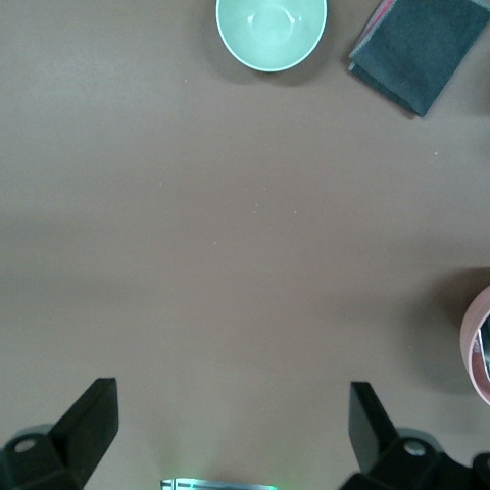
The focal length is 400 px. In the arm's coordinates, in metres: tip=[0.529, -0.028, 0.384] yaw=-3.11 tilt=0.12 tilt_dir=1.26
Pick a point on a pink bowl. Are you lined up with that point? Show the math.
Pink bowl: at (481, 377)
Where the gripper would land: (263, 226)
Error right in the image ≈ 0.274 m
Error up in the image ≈ -0.181 m
Image right, in the arm's axes = (cos(yaw), sin(yaw)) = (cos(-3.11), sin(-3.11)) = (-1.000, -0.032)
Image up, in the arm's axes = (-sin(yaw), cos(yaw)) = (0.032, -1.000)
Move = error right * image right + error up * image up = 0.274 * (-1.000, -0.032) + (-0.181) * (0.032, -1.000) = (-0.280, 0.172) m
Target = tip + move = (0.529, -0.028) + (-0.280, 0.172) = (0.249, 0.144) m
Length of the move = sqrt((-0.280)^2 + 0.172^2) = 0.329 m
Lined up (within 0.02 m)? 0.329 >= 0.02, so no
